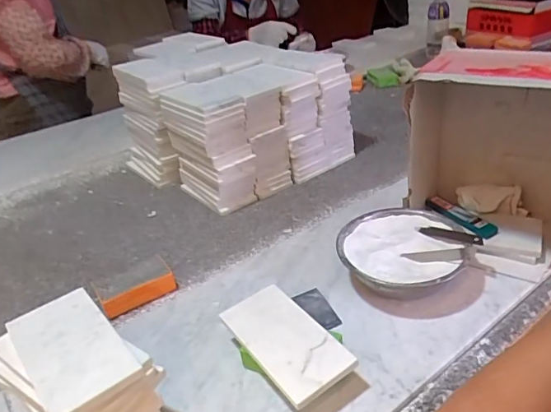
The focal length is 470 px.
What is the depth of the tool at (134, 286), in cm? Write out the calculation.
Edges: (98, 302), (171, 269)
Physical size parallel to the image plane ≈ 10.6 cm
Size in pixels = √((171 - 98)² + (302 - 269)²) = 80 px
Depth = focal length × physical size / size in pixels = 470 × 10.6 / 80 = 62.3 cm
